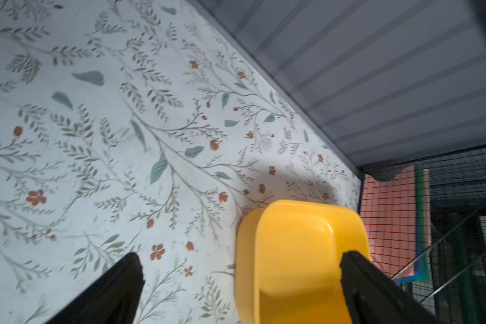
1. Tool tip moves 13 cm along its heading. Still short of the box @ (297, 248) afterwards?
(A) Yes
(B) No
(A) Yes
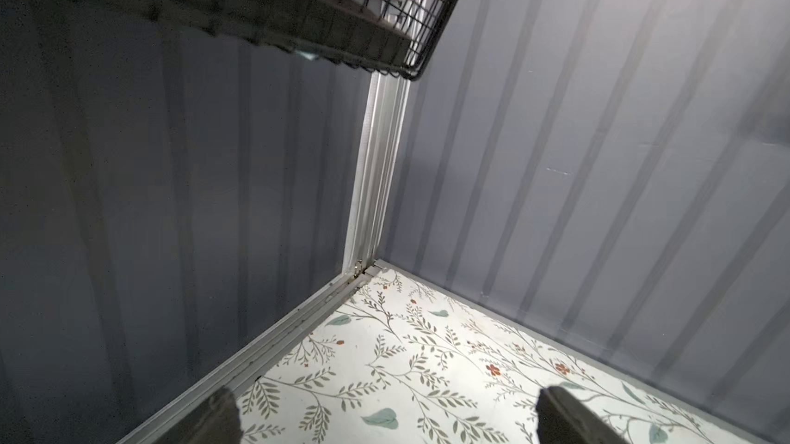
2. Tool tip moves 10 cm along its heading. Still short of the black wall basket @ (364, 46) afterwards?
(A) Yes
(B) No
(B) No
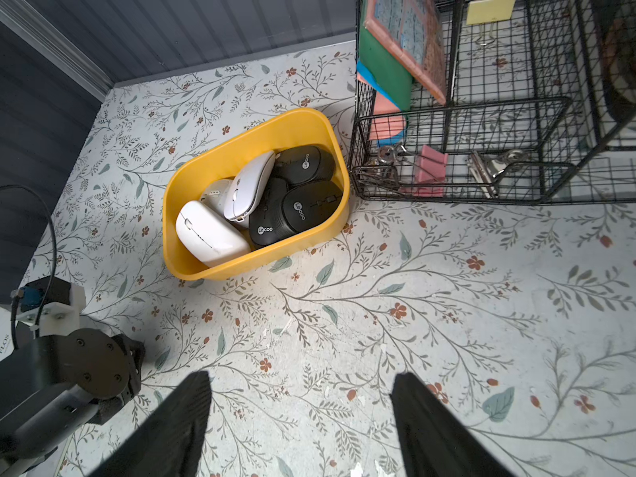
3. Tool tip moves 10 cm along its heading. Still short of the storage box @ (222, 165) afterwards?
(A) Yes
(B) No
(A) Yes
